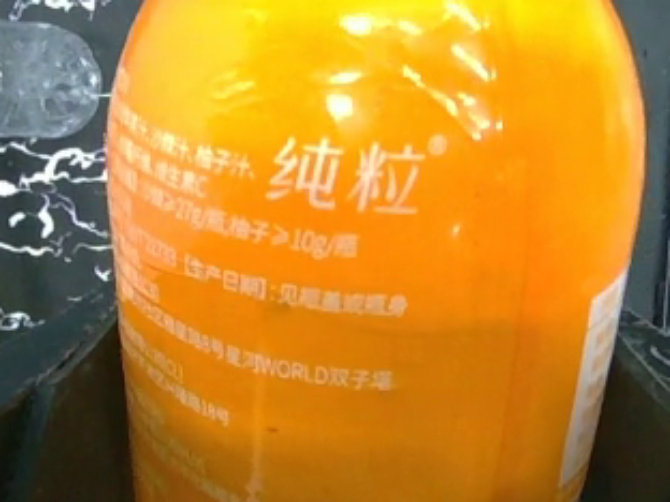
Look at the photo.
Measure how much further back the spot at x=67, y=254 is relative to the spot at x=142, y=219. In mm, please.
Approx. 411 millimeters
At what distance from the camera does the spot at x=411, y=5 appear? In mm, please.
Approx. 73 millimeters
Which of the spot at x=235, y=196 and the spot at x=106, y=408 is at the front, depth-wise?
The spot at x=235, y=196
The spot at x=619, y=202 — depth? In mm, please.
Approx. 85 millimeters
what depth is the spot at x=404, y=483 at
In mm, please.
Approx. 89 millimeters
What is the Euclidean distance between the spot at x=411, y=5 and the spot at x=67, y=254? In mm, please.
Approx. 456 millimeters
